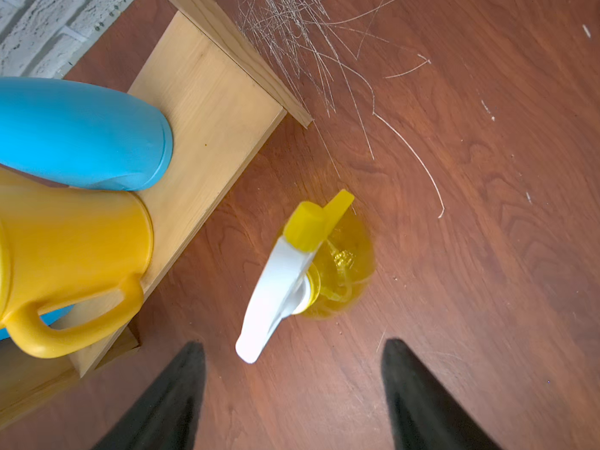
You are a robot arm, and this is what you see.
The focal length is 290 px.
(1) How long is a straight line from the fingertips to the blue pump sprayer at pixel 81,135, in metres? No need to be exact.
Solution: 0.21
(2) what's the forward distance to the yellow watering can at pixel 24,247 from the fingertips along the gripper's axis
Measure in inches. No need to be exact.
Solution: 3
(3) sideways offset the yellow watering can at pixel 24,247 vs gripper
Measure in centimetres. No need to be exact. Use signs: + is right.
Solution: -17
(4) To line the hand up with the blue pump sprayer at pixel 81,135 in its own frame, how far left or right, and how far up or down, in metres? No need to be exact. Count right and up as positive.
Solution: -0.15, 0.03
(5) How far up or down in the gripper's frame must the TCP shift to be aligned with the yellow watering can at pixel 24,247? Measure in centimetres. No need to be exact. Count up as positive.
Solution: -2
